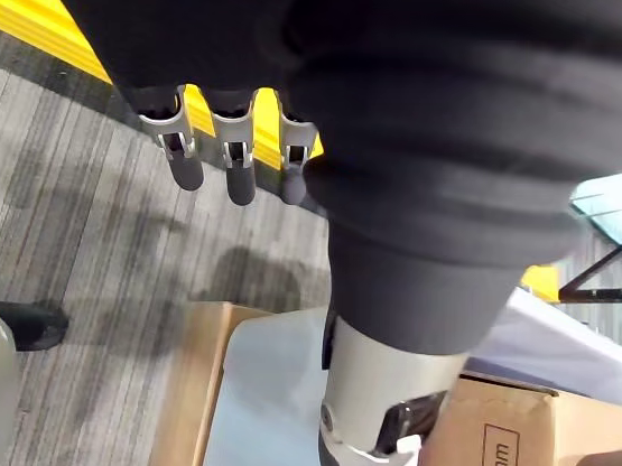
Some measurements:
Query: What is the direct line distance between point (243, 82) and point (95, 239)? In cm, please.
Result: Looks like 53.4 cm.
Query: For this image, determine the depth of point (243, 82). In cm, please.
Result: Estimated at 8.0 cm.
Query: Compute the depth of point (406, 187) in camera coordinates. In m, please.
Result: Looks like 0.055 m.
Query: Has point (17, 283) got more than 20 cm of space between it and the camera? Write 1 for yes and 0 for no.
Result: 1
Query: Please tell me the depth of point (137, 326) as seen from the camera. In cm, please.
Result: 52.2 cm from the camera.
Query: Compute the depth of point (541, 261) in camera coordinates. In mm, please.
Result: About 61 mm.
